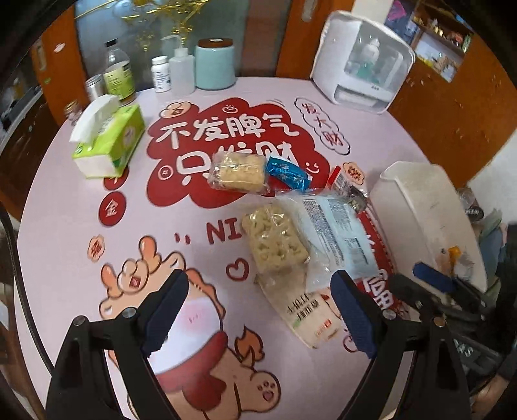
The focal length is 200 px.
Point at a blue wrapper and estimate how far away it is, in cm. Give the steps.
Pixel: (286, 173)
Endpoints: (268, 160), (309, 187)
Size in the image = √((309 − 268)² + (187 − 160)²) = 49 px
Actual size ≈ 7.6 cm
Depth = focal length × actual size ÷ size in the image = 200 × 7.6 ÷ 49 = 31.0 cm
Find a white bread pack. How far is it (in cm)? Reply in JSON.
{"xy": [304, 310], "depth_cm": 21.5}
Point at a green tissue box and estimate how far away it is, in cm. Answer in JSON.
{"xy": [110, 142], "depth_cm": 22.9}
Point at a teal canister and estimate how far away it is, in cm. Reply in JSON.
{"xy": [215, 65], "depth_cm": 36.0}
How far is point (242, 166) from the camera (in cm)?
27.9
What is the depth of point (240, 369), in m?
0.18
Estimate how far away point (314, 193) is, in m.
0.29
